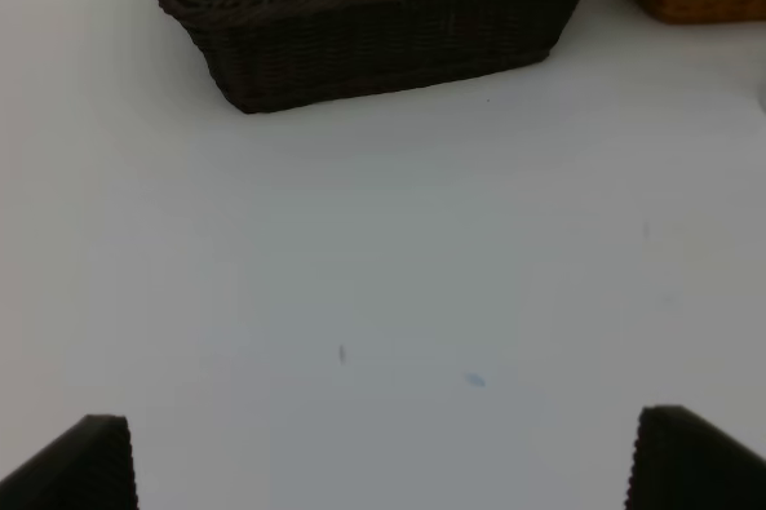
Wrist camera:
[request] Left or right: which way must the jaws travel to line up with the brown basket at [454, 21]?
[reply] right
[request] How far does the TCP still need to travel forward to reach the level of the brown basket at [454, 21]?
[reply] approximately 15.9 in
